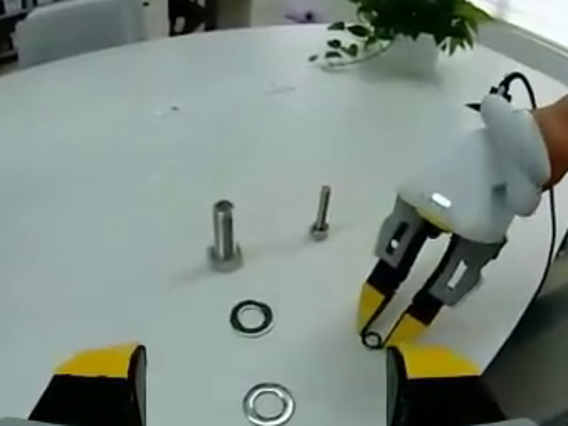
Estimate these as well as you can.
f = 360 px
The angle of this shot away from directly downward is 50 deg.
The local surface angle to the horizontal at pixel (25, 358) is 0 deg.
